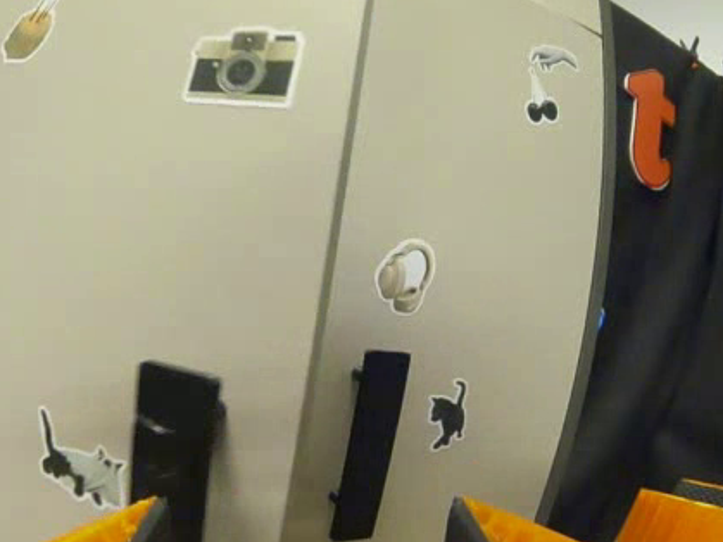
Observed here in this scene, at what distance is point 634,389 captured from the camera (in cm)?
92.8

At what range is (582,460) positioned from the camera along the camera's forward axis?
90.8 centimetres

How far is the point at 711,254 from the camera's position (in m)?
0.985

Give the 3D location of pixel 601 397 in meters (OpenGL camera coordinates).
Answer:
(0.448, -0.265, -0.933)

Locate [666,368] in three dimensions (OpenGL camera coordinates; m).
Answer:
(0.604, -0.216, -0.955)

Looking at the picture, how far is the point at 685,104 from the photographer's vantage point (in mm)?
984

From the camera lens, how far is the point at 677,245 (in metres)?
0.973

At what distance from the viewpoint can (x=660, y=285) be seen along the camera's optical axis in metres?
0.961

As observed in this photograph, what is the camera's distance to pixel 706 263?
97.9 centimetres

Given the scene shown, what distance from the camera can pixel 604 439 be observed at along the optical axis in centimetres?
91.6

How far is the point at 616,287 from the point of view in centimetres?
93.9
